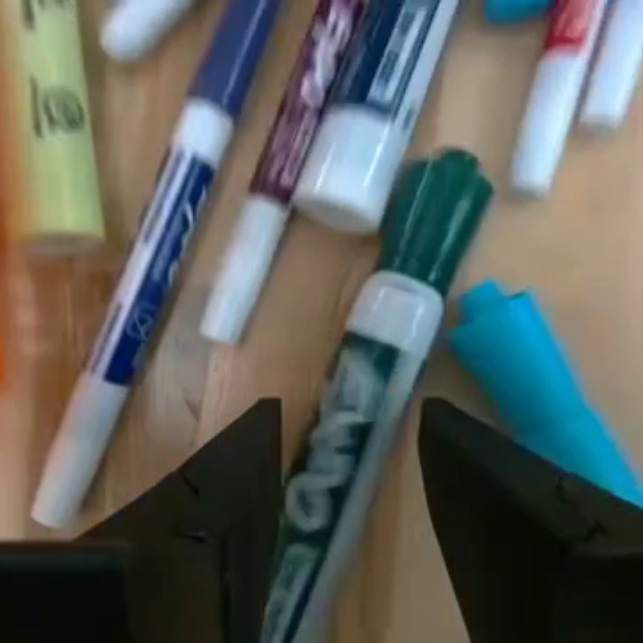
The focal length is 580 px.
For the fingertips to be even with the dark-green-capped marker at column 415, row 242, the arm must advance 1.4 cm.
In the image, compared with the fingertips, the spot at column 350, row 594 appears lower.
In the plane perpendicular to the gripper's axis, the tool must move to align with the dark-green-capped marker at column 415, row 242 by 1.2 cm right and 3.3 cm up.
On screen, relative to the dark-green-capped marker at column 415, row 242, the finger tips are lower.
